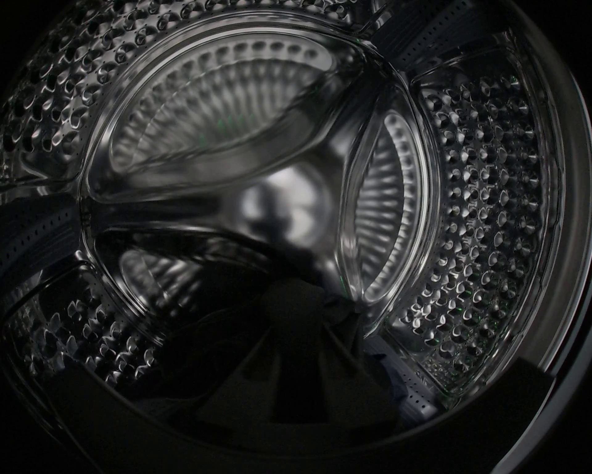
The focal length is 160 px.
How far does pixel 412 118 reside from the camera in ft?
0.560

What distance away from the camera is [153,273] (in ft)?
0.433

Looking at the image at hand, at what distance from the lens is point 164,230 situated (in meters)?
0.131

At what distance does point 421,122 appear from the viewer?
0.174 metres

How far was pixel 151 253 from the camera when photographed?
0.135m

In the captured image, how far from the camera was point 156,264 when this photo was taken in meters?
0.132

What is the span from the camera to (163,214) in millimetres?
127

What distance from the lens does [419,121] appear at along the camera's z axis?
0.173 m
